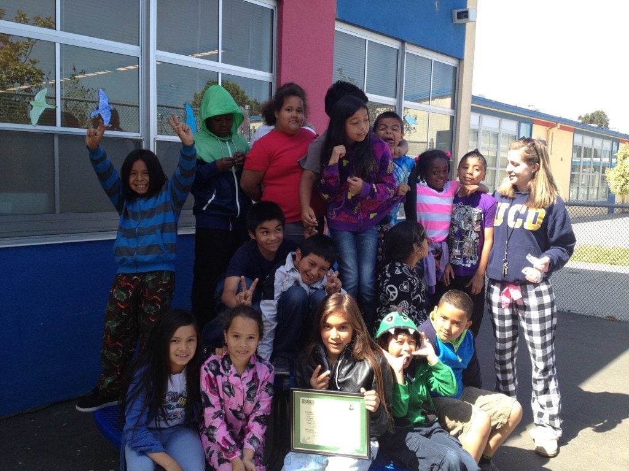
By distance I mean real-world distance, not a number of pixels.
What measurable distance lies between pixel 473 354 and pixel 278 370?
3.54 ft

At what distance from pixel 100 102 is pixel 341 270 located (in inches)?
69.1

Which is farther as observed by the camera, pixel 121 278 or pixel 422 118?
pixel 422 118

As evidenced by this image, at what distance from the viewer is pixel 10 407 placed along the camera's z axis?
3441 mm

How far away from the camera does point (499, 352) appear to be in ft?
11.5

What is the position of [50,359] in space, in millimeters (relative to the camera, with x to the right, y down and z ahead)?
(-1699, 801, 3582)

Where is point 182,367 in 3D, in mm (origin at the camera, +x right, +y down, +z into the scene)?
(-633, 636, 2674)

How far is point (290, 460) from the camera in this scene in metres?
2.53

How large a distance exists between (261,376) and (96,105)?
2.29 meters

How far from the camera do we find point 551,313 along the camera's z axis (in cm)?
334

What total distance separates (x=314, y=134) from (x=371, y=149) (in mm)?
528

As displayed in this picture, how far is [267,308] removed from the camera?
296cm

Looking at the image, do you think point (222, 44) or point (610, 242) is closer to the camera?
point (222, 44)

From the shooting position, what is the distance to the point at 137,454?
2.42 m

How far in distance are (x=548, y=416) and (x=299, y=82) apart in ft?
11.0

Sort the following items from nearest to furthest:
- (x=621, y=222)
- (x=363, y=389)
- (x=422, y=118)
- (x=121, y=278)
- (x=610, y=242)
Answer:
1. (x=363, y=389)
2. (x=121, y=278)
3. (x=422, y=118)
4. (x=610, y=242)
5. (x=621, y=222)

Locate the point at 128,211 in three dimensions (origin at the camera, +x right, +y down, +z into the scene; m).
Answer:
(-1.09, -0.14, 3.26)

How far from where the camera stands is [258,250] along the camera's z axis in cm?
324

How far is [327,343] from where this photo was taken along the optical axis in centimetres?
271

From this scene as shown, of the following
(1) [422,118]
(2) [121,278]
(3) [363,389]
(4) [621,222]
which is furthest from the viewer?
(4) [621,222]

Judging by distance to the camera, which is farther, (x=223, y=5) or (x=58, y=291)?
(x=223, y=5)

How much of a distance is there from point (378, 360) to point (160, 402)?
1027 millimetres

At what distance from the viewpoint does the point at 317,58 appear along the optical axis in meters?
5.18
